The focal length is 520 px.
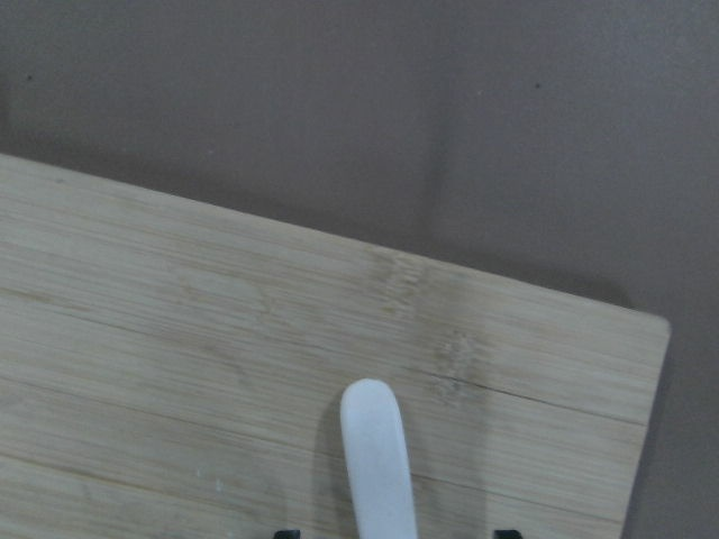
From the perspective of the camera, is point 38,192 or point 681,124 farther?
point 681,124

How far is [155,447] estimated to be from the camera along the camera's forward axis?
15.4cm

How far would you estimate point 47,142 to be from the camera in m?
0.165

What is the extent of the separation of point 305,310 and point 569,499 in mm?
97

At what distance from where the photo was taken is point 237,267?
15.4 cm

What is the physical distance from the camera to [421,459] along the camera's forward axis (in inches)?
6.11

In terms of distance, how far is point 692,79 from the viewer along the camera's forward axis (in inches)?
6.88

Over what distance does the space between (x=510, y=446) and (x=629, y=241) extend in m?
0.079

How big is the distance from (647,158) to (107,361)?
183mm

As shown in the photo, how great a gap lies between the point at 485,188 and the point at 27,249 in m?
0.141

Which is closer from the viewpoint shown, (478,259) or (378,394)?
(378,394)

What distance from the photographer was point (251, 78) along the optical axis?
16.8 cm

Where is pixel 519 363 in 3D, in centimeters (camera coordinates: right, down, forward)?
(4.8, 2.7, 15.6)

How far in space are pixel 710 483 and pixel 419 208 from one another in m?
0.135

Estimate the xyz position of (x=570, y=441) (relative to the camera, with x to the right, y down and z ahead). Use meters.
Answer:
(0.063, 0.051, 0.157)

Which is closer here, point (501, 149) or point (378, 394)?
point (378, 394)

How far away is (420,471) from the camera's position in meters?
0.155

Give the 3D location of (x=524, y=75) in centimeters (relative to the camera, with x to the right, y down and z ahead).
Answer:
(5.4, -6.5, 17.2)

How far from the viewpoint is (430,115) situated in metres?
0.171

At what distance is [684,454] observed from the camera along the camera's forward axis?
0.175 m
